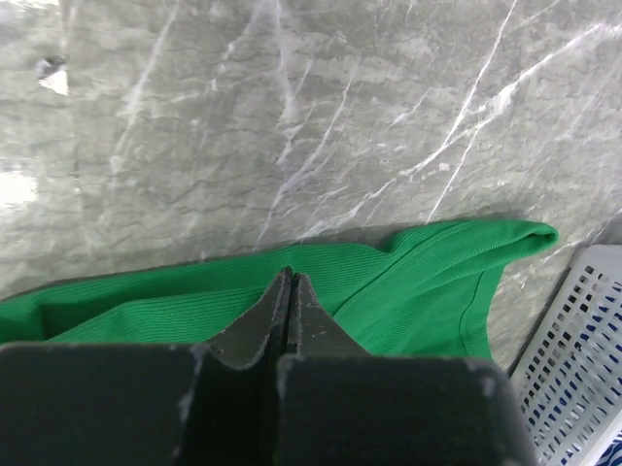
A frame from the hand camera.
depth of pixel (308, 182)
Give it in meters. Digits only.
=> 0.202
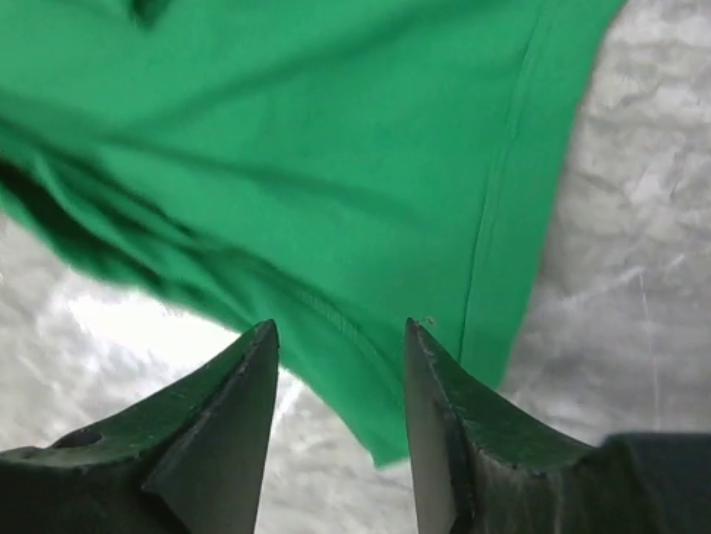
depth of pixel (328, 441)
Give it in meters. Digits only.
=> 0.232
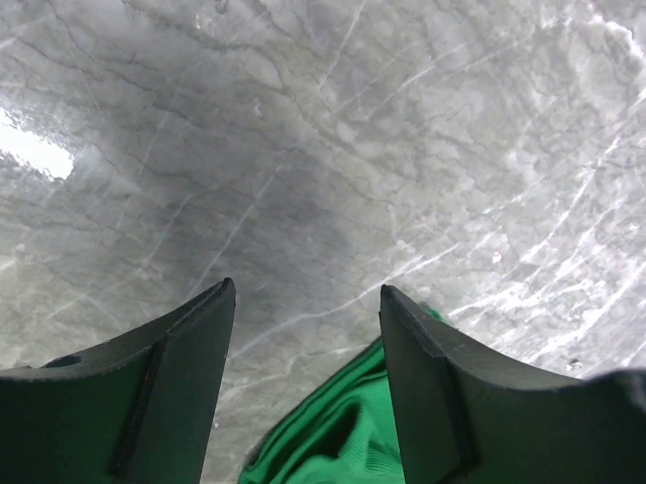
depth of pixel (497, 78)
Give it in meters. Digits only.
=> 0.170
